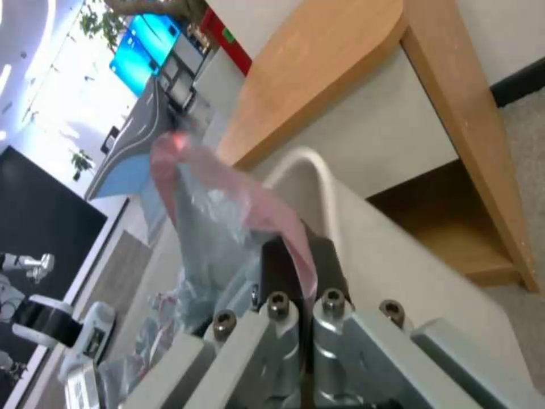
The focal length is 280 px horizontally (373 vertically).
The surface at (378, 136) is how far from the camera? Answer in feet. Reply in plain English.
The estimated depth of the surface at (378, 136) from the camera is 1.2 ft.

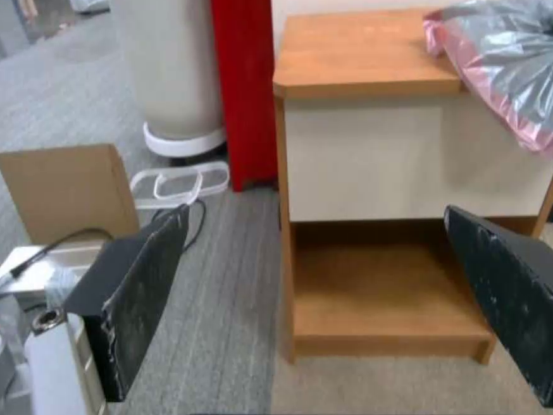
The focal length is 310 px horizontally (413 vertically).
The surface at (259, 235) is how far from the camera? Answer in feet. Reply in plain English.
The estimated depth of the surface at (259, 235) from the camera is 2.9 ft.

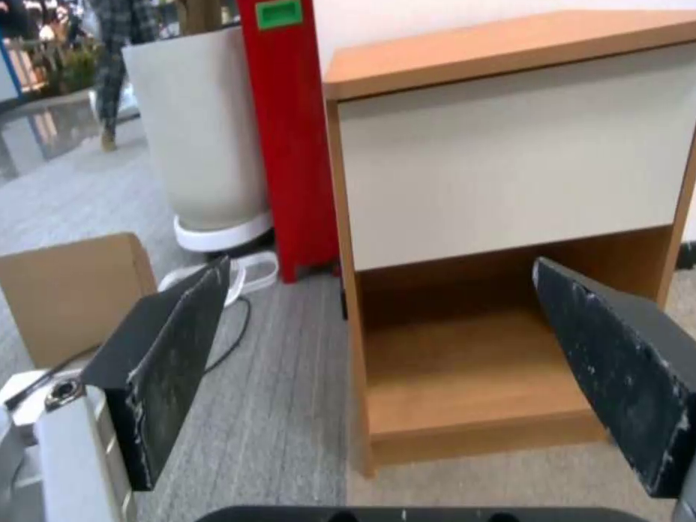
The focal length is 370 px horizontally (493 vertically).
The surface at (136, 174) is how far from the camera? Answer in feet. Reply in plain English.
The estimated depth of the surface at (136, 174) from the camera is 6.7 ft.

